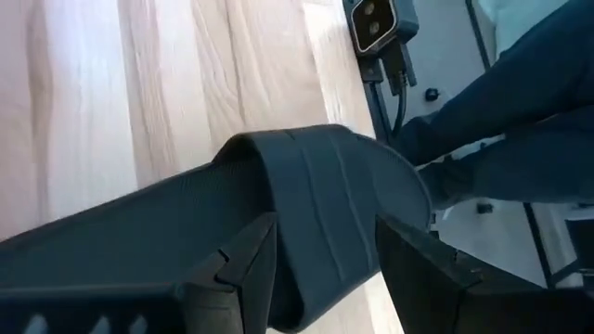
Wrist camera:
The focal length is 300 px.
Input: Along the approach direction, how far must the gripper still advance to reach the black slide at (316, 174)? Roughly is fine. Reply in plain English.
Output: Counting only the direction the gripper points, the black slide at (316, 174) is ahead of the jaw tips by 6cm.
